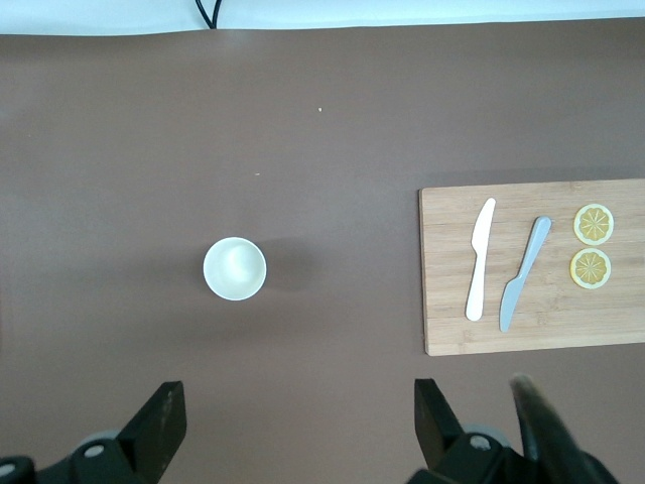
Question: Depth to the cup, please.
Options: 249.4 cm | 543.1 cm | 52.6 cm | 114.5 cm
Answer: 52.6 cm

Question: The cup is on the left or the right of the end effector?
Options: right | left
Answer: left

